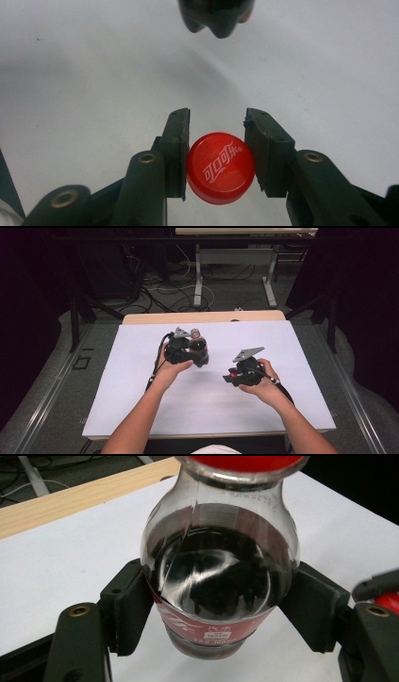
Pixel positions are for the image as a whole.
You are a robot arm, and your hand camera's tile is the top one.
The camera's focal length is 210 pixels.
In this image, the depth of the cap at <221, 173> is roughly 7.6 cm.
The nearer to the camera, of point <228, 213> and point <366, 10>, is point <228, 213>.
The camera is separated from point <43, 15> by 28.7 cm.
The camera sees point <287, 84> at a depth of 22.1 cm.
